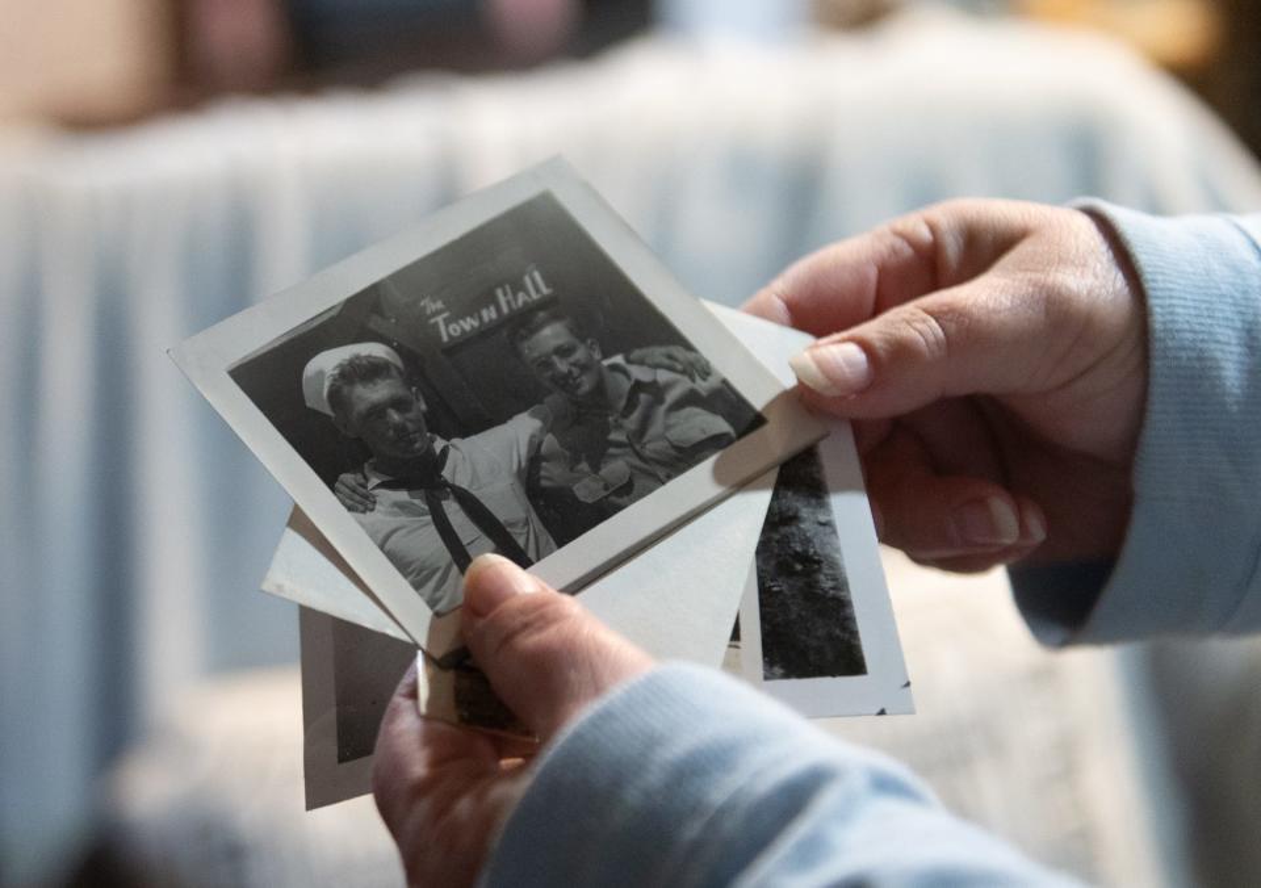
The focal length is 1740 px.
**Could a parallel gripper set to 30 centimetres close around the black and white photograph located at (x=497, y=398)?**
yes

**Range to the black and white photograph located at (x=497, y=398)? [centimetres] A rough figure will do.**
That's 41 centimetres.

